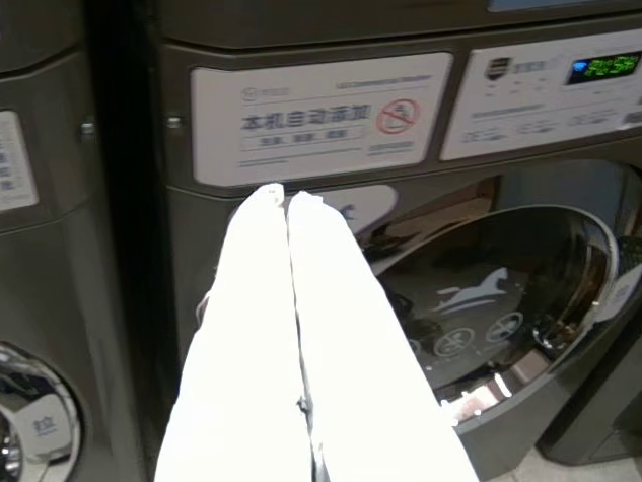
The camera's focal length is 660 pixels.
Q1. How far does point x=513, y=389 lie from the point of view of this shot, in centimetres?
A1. 100.4 centimetres

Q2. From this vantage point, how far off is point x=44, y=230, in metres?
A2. 0.501 metres

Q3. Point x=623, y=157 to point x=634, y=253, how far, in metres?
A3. 0.223 metres

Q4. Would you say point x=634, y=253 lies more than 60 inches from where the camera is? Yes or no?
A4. no

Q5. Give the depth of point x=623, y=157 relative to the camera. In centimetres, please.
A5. 69.2 centimetres

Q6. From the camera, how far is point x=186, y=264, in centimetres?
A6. 60.4 centimetres

